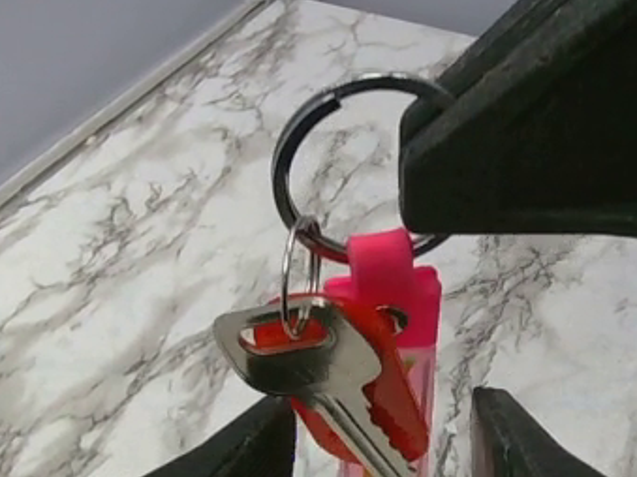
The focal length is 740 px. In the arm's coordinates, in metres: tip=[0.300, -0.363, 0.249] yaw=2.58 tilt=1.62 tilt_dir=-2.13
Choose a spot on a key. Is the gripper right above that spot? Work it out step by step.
Key: at (333, 376)
Where the gripper would land: (382, 405)
Error right in the picture: about -0.004 m
Error up in the picture: about -0.017 m, after correcting for the viewing angle (in raw pixels, the point is above the landing spot)
Picture right, in the arm's axes = (cos(yaw), sin(yaw)) = (cos(2.58), sin(2.58)) = (-0.846, 0.533)
Picture up, in the arm's axes = (-sin(yaw), cos(yaw)) = (-0.533, -0.846)
Move = error right * picture right + error up * picture up = -0.004 * (-0.846, 0.533) + (-0.017) * (-0.533, -0.846) = (0.012, 0.012) m
Target = tip + move = (0.300, -0.363) + (0.012, 0.012) = (0.312, -0.351) m
Length of the move = sqrt(0.012^2 + 0.012^2) = 0.017 m
Lined up (within 0.02 m)? 0.017 < 0.02, so yes
